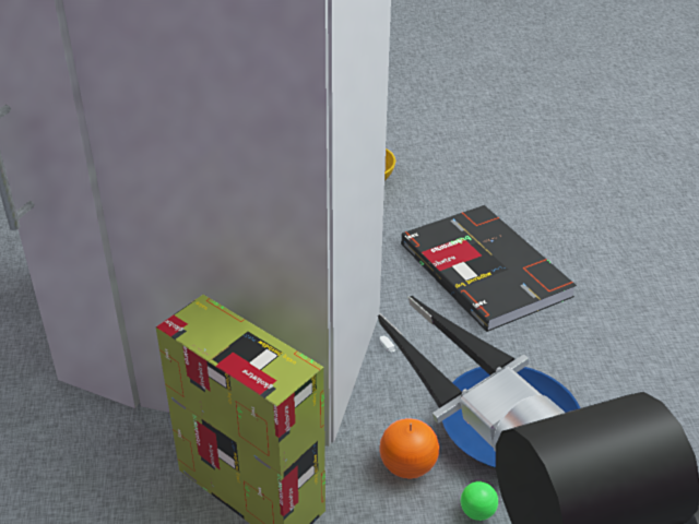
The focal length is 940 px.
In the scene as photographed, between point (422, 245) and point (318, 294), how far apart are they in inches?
16.99

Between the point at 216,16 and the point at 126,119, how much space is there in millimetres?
151

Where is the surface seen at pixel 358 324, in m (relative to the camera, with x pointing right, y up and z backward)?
(0.011, -0.075, -1.129)

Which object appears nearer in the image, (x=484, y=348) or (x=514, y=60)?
(x=484, y=348)

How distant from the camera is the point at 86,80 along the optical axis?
86.0 cm

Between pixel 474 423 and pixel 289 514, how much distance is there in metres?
0.30

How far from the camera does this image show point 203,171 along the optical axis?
0.89 meters

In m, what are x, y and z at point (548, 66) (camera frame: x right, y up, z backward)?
(0.385, 0.378, -1.832)

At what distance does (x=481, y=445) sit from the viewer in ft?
3.58

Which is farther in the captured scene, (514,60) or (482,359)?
(514,60)

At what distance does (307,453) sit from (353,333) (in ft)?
0.68

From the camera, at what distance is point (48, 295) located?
42.09 inches

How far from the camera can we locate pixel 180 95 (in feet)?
2.77

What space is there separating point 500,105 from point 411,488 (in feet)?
2.88

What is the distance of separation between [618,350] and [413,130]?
0.59 metres

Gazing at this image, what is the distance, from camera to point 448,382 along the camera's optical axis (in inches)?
29.89

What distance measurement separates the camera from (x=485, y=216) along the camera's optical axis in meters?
1.41

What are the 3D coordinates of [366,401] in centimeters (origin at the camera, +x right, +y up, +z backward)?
(2.1, -16.9, -114.9)

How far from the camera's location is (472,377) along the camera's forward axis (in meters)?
1.15

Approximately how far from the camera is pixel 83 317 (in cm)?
106.6
